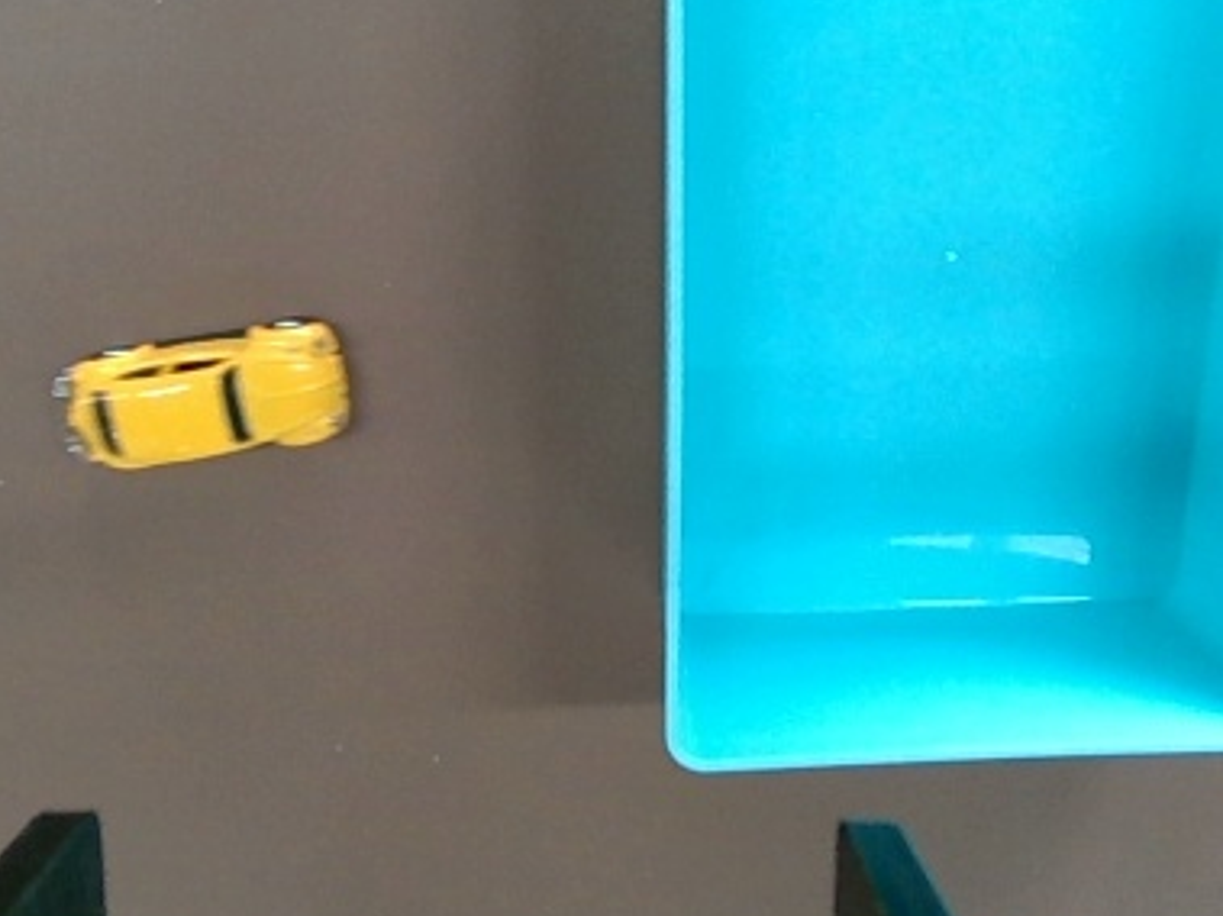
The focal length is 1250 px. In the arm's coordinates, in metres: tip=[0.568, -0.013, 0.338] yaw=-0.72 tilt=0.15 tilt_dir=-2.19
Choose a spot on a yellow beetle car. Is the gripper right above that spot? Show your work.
Yellow beetle car: at (185, 398)
Where the gripper would land: (512, 325)
Offset right in the image: about -0.118 m
Offset up in the image: about -0.017 m
Image right, in the arm's axes = (cos(yaw), sin(yaw)) = (cos(-0.72), sin(-0.72)) = (0.752, -0.659)
Image up, in the arm's axes = (-sin(yaw), cos(yaw)) = (0.659, 0.752)
Move = offset right * image right + offset up * image up = -0.118 * (0.752, -0.659) + (-0.017) * (0.659, 0.752) = (-0.100, 0.065) m
Goal = tip + move = (0.568, -0.013) + (-0.100, 0.065) = (0.468, 0.052) m
Length of the move = sqrt((-0.100)^2 + 0.065^2) = 0.119 m
Lined up (within 0.02 m)? 0.119 >= 0.02, so no
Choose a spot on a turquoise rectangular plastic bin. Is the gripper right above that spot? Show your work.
Turquoise rectangular plastic bin: at (1066, 66)
Where the gripper would land: (512, 325)
Offset right in the image: about 0.211 m
Offset up in the image: about 0.098 m
Image right, in the arm's axes = (cos(yaw), sin(yaw)) = (cos(-0.72), sin(-0.72)) = (0.752, -0.659)
Image up, in the arm's axes = (-sin(yaw), cos(yaw)) = (0.659, 0.752)
Move = offset right * image right + offset up * image up = 0.211 * (0.752, -0.659) + 0.098 * (0.659, 0.752) = (0.223, -0.065) m
Goal = tip + move = (0.568, -0.013) + (0.223, -0.065) = (0.791, -0.078) m
Length of the move = sqrt(0.223^2 + (-0.065)^2) = 0.232 m
Lined up (within 0.02 m)? 0.232 >= 0.02, so no
